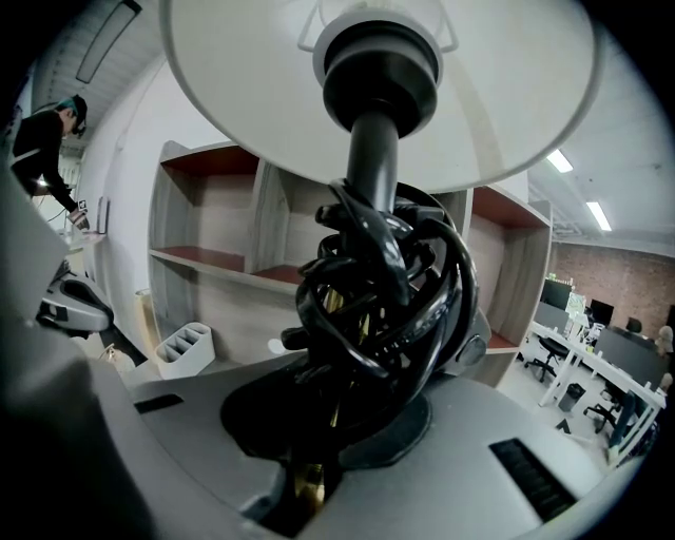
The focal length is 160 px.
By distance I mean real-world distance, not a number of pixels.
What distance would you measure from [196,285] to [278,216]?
0.363 metres

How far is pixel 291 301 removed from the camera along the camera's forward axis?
37.1 cm

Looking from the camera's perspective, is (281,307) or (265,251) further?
(281,307)

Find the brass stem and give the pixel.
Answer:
[307,487]

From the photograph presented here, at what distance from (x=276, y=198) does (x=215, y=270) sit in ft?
0.547

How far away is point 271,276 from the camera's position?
24.2 centimetres

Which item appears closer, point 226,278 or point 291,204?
point 291,204

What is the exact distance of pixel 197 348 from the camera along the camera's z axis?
335 mm

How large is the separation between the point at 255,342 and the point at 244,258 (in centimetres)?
24.1

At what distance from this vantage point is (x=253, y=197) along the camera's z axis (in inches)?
8.25

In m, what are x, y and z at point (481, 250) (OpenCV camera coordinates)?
(0.364, -0.049, 0.321)

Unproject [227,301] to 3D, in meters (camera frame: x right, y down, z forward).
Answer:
(-0.305, 0.087, 0.388)

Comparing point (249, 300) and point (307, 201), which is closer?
point (307, 201)

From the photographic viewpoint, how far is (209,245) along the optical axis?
36.9cm

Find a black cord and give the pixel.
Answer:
(380,290)

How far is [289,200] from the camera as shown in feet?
1.017

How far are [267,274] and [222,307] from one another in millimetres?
277

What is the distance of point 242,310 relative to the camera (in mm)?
389

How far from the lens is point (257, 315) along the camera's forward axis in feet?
1.274
